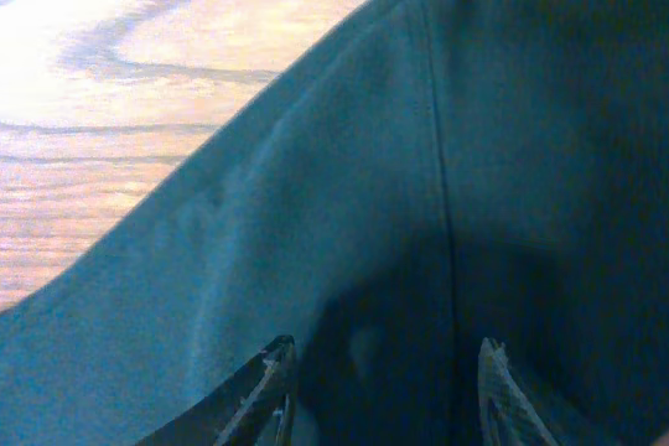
the black garment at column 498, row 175 in-plane end effector correction (m): right 0.031, up 0.036
fingers to the black garment forward along the gripper's axis (m): 0.037
